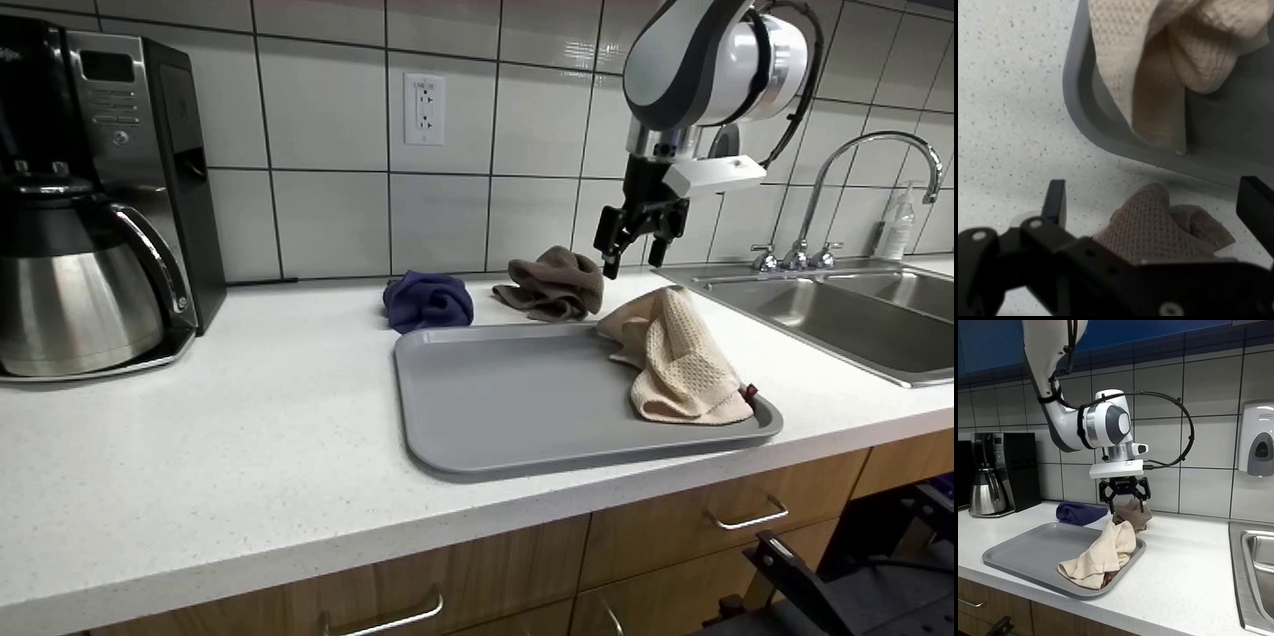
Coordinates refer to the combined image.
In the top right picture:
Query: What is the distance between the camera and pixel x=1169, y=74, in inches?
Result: approx. 7.9 in
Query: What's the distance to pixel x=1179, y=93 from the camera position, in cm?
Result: approx. 21.4 cm
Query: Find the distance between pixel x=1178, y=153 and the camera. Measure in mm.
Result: approx. 252 mm
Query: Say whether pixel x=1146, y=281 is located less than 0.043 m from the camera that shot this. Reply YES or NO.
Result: NO
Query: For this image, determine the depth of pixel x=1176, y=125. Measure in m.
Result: approx. 0.218 m
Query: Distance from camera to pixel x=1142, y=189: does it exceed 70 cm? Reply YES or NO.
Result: NO
